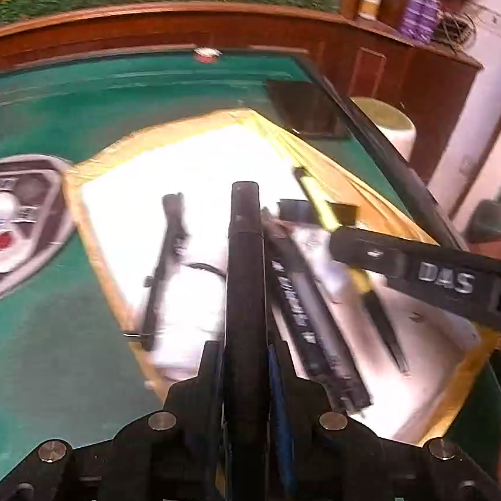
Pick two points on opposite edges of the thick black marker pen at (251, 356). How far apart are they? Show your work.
Physical span ≈ 1.5 cm
Endpoints: (222, 357), (269, 356)
Span in pixels = √((269 − 222)² + (357 − 356)²) = 47 px
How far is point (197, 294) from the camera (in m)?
0.182
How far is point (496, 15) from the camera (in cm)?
93.8
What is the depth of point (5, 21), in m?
0.861
